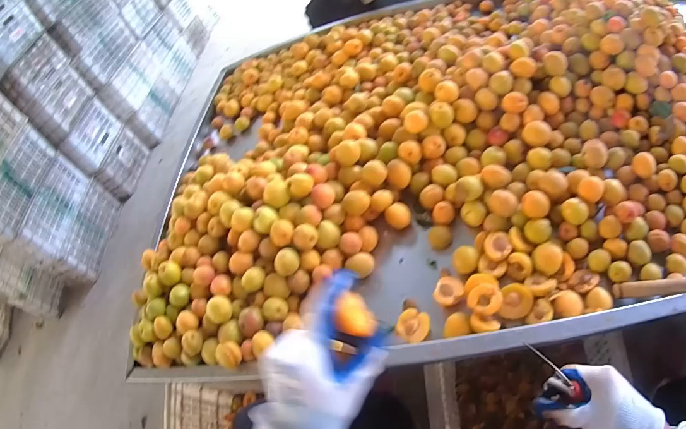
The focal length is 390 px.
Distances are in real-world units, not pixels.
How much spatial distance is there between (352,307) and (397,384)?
1.777 ft

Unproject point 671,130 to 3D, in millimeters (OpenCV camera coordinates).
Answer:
(556, -178, 488)

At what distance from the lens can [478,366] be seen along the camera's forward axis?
824 mm

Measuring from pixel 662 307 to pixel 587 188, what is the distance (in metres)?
0.212

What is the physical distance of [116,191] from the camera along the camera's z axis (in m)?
1.896

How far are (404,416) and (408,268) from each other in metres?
0.383

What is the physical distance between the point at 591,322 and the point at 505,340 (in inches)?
4.63

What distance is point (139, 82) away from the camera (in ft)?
6.177

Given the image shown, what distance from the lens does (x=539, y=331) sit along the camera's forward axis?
43.1 cm

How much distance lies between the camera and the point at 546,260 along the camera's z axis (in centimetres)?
49.6

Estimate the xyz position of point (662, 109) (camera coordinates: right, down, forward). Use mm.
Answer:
(572, -228, 521)

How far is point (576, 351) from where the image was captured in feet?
2.433

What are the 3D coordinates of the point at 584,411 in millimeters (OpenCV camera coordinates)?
(234, 192, 289)

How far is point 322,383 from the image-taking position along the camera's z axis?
0.281 m

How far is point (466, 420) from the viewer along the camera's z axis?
0.738 m

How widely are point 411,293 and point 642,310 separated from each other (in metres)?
0.346

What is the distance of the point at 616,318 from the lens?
1.286 feet
